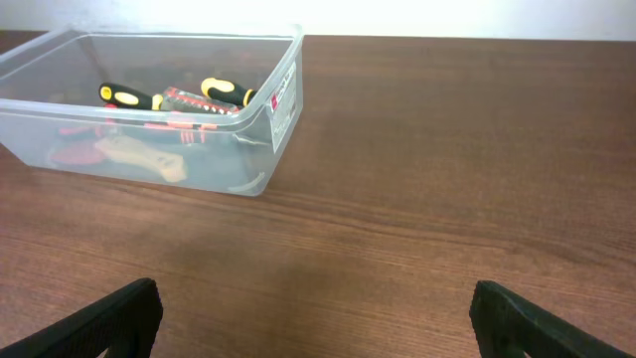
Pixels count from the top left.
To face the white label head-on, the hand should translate 3.2 centimetres to the left and 1.2 centimetres up.
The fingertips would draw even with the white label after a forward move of 24.1 centimetres.
